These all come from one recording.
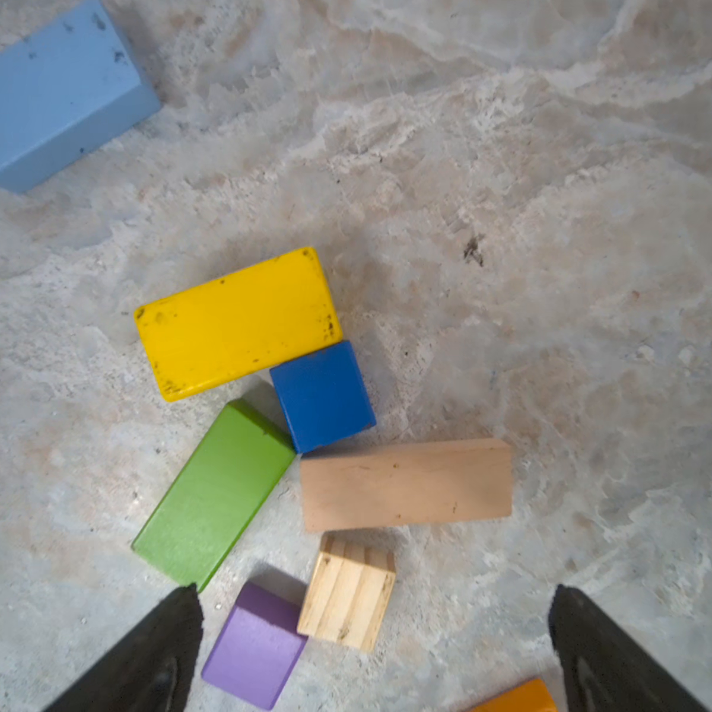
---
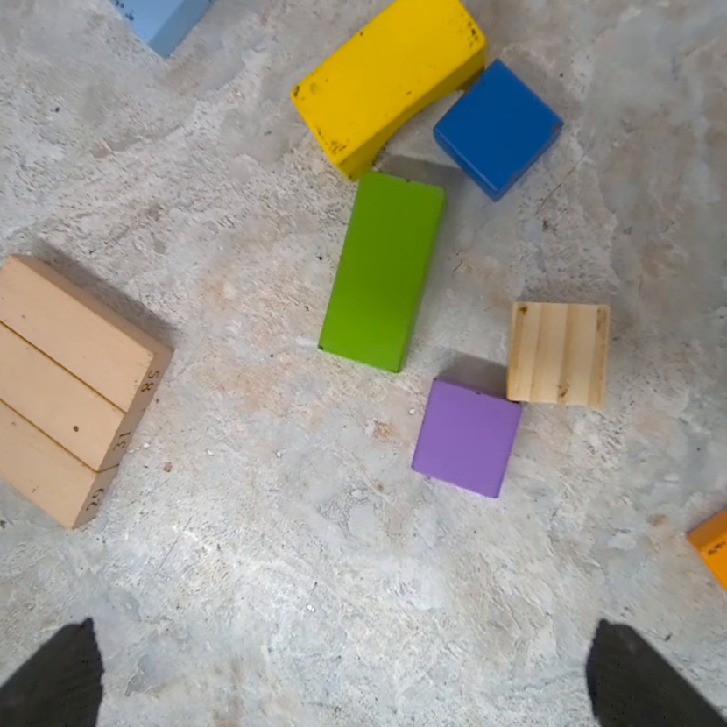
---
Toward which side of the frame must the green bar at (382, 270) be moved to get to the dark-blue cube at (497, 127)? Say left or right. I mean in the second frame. right
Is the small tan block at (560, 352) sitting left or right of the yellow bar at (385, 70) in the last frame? right
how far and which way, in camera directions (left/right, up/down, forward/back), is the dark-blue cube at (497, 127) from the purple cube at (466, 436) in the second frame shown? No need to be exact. right by 0.01 m, up by 0.09 m, back by 0.00 m
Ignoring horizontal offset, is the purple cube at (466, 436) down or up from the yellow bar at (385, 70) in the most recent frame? down
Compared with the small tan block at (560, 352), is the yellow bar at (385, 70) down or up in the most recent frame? up
